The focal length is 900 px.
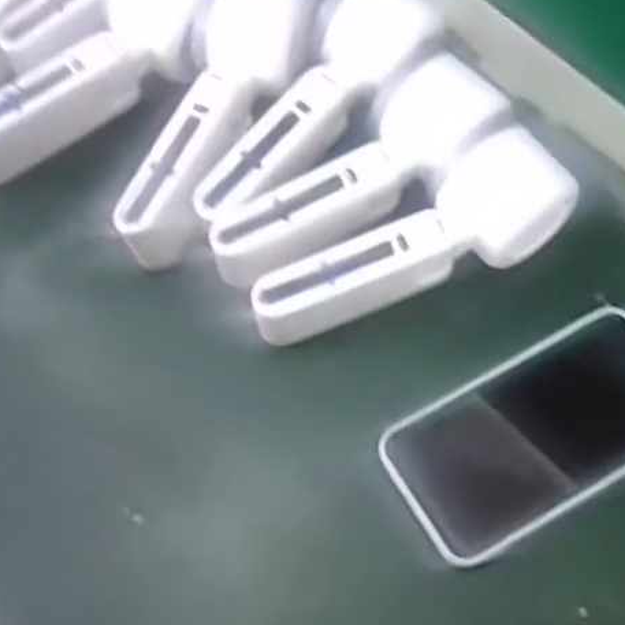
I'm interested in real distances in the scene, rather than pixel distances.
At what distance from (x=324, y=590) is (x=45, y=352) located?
0.595ft

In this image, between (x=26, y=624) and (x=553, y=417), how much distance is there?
26.8 cm

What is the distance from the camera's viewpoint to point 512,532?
1.325 ft

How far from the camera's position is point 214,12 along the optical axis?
471 mm

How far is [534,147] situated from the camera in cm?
43.4

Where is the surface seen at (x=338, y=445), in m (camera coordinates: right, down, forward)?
(0.012, 0.063, 0.426)

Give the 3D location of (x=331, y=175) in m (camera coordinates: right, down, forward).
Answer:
(0.009, -0.066, 0.447)

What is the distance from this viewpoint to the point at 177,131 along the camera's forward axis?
454 mm

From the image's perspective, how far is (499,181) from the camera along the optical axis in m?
0.433

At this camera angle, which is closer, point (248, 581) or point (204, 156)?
point (248, 581)

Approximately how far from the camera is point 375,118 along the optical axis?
46.4 cm

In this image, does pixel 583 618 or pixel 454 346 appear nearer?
pixel 583 618

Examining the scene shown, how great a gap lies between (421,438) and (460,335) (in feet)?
0.206

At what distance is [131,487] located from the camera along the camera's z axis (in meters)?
0.420

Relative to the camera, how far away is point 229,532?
0.413 meters

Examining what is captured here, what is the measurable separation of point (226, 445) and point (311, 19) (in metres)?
0.222

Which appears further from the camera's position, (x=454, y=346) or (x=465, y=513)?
(x=454, y=346)

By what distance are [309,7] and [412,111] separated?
7.5 cm

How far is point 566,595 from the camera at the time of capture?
1.284ft

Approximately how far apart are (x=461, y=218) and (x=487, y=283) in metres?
0.046

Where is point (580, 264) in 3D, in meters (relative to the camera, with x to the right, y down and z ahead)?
(0.136, -0.024, 0.461)
